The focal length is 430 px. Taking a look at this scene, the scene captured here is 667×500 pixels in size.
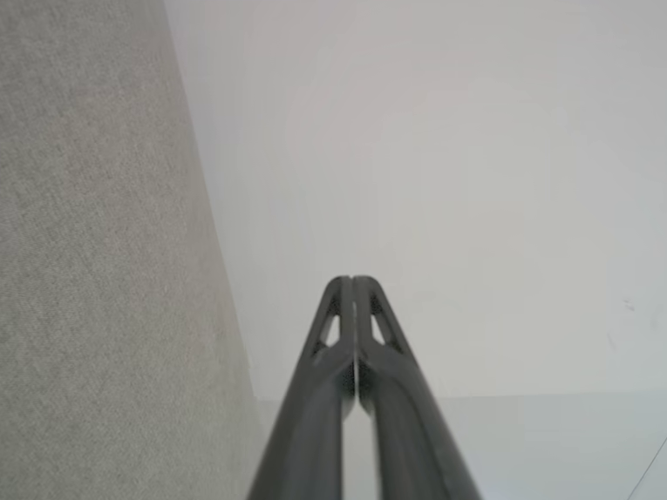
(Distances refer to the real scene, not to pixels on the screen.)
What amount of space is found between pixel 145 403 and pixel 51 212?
0.437 ft

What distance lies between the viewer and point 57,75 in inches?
7.33

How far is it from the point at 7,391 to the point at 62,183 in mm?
87

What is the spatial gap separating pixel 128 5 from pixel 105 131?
8.3 cm

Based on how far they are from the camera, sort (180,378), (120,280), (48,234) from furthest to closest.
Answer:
(180,378), (120,280), (48,234)

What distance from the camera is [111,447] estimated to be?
23.1cm

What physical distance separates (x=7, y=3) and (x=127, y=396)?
0.195 meters

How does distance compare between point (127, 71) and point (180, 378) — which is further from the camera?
point (180, 378)

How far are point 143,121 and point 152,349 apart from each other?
13.9 centimetres

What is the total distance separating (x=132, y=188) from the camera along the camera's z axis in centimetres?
24.5

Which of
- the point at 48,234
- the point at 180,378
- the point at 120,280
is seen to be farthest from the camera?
the point at 180,378

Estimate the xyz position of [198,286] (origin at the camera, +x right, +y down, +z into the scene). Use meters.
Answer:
(-0.109, 0.029, 0.353)

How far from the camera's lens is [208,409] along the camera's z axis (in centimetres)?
37.8

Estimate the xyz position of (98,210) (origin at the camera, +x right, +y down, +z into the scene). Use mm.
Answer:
(-116, -20, 215)

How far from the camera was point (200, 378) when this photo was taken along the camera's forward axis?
358mm

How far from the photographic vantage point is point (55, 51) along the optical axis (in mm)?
185

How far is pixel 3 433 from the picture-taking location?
16.8 cm

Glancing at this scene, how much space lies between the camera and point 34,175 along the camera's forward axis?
176mm

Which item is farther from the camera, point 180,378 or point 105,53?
point 180,378

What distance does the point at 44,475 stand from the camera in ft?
0.617

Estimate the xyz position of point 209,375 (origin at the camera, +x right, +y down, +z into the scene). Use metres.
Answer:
(-0.106, 0.107, 0.381)
